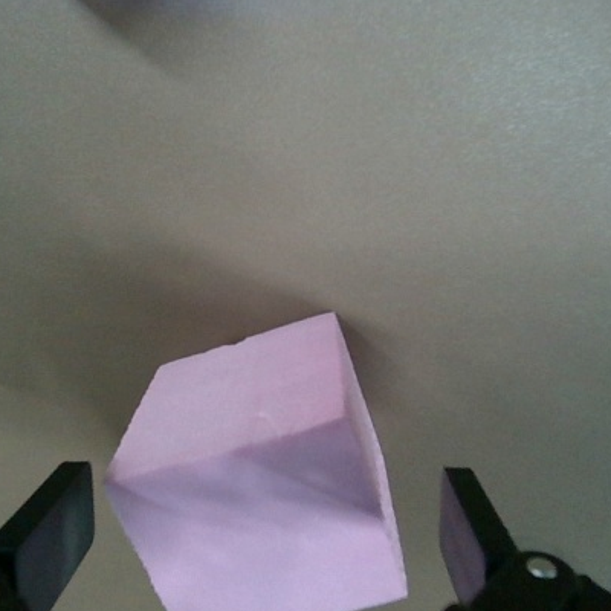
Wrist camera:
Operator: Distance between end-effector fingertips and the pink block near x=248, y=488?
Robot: That's about 0.036m.
